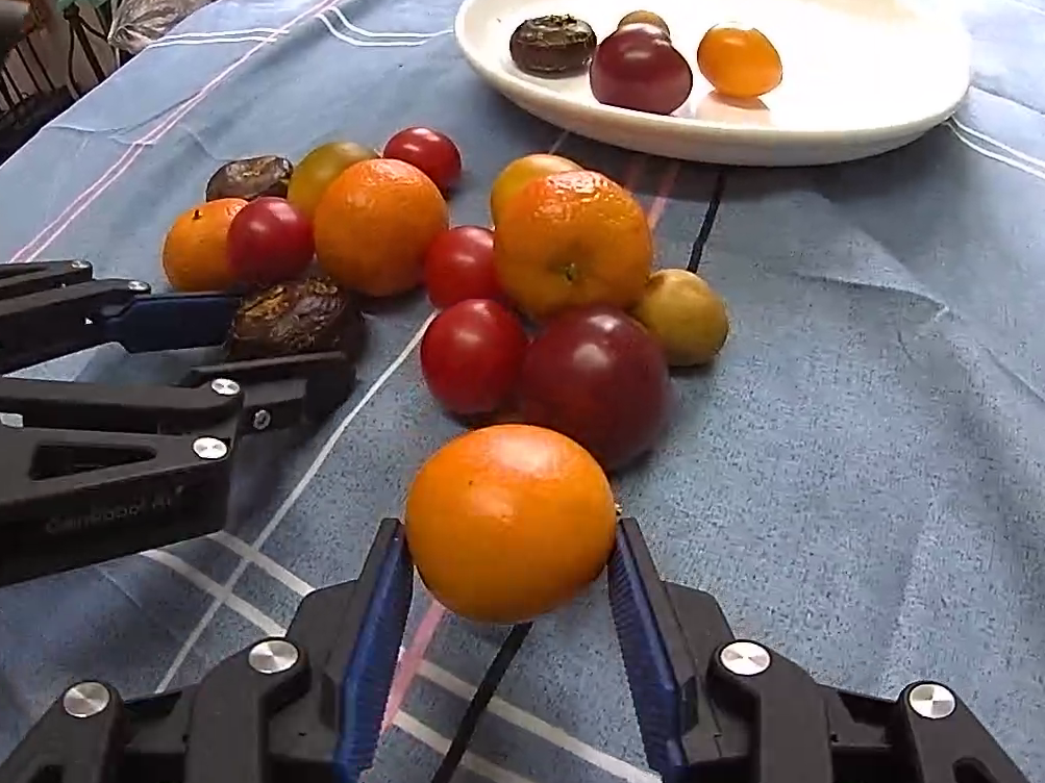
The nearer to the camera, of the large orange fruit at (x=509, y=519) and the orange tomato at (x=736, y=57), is the large orange fruit.
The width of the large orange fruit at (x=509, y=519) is 3.7 centimeters.
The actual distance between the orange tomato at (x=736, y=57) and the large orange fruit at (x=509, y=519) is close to 22.0 centimeters.
